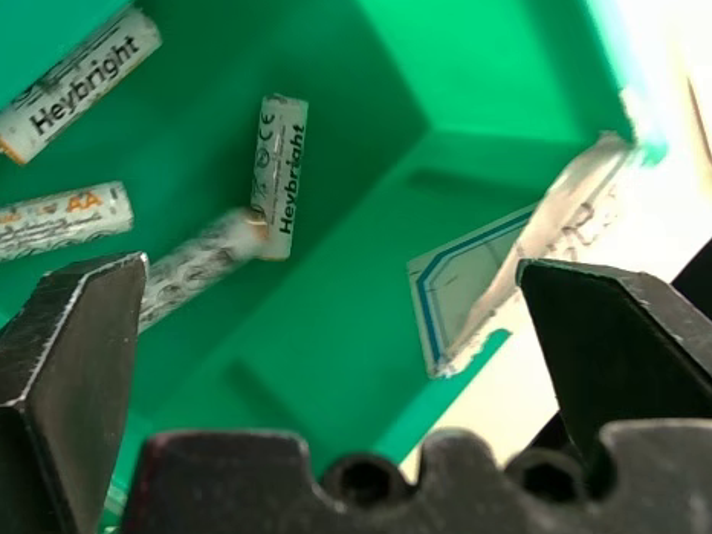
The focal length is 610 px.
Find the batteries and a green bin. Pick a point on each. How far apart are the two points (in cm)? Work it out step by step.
Batteries: at (283, 175), depth ≈ 21.0 cm
Green bin: at (420, 63), depth ≈ 21.6 cm
Difference across the image ≈ 6.4 cm
Depth difference = 21.6 - 21.0 = 0.6 cm
Distance = √(difference across the image² + depth difference²) = √(6.4² + 0.6²) = 6.4 cm
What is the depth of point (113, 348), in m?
0.08
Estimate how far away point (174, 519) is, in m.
0.05
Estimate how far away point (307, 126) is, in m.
0.22
